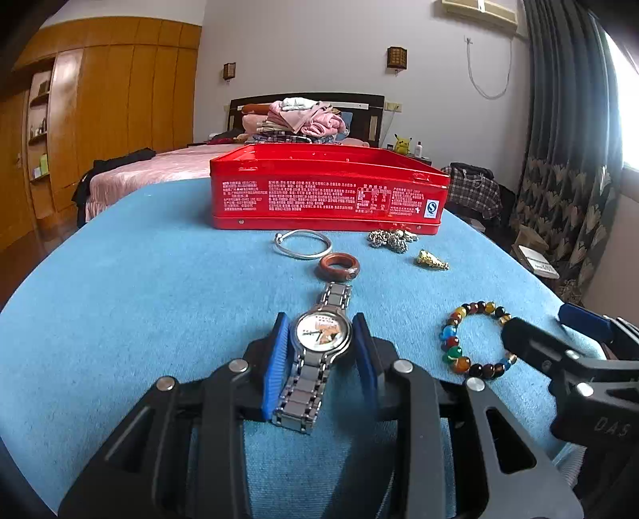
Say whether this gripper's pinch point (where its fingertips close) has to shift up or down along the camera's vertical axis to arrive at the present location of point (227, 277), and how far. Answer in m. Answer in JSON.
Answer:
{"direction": "up", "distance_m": 0.024}

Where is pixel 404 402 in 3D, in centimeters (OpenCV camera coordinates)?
(2.4, 4.1, 6.0)

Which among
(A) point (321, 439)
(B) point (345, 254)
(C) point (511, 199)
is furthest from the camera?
(C) point (511, 199)

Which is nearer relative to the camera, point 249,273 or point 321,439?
point 321,439

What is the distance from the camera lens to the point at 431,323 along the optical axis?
13.1 centimetres

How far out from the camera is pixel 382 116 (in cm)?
204.4

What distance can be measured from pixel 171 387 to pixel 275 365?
38mm

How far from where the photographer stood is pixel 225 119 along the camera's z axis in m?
2.727

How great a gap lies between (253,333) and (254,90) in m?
3.237

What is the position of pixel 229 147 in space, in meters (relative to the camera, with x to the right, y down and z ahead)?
(-0.666, -0.832, 1.564)

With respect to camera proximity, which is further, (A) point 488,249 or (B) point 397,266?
(A) point 488,249

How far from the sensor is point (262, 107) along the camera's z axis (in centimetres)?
164.4

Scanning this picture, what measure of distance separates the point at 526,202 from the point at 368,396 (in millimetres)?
2240

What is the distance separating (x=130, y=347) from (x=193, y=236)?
0.136 metres

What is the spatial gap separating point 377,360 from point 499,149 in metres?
2.616

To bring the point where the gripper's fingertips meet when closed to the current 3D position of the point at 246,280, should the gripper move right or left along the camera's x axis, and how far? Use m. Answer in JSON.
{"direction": "left", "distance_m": 0.050}

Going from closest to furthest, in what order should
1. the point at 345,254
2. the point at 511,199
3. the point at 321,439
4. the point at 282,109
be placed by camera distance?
the point at 321,439 < the point at 345,254 < the point at 282,109 < the point at 511,199

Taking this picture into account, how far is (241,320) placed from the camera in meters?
0.126

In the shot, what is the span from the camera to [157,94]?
7.032ft

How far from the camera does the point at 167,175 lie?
26.92 inches

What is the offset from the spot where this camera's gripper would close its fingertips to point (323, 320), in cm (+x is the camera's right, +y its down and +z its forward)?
(0.1, -0.7, -1.5)

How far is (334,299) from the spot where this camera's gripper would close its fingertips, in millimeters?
17

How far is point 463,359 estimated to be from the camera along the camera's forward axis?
0.100 metres

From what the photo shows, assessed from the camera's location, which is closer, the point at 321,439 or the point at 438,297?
the point at 321,439

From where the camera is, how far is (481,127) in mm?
1707

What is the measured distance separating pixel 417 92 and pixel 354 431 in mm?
2598

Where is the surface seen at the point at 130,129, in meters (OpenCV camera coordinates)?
(-2.395, -1.672, 2.035)
